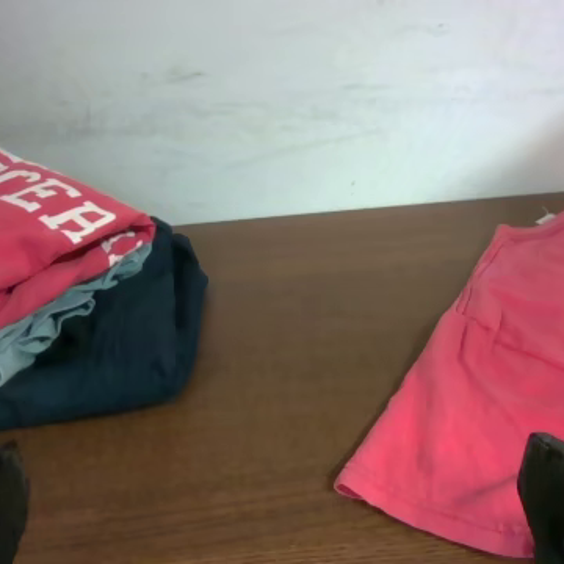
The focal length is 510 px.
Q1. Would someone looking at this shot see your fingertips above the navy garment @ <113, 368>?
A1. No.

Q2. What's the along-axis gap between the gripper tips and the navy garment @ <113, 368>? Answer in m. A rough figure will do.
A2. 0.21 m.

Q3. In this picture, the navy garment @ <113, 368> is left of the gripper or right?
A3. Left.

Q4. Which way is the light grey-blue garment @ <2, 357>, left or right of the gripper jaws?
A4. Left.

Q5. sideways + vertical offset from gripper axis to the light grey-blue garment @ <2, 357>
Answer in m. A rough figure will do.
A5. Left: 0.17 m and down: 0.11 m.

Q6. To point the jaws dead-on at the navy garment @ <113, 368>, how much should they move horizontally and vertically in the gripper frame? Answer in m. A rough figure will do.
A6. Left: 0.11 m and down: 0.13 m.

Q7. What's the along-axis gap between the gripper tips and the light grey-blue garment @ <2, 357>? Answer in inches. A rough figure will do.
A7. 8 in.

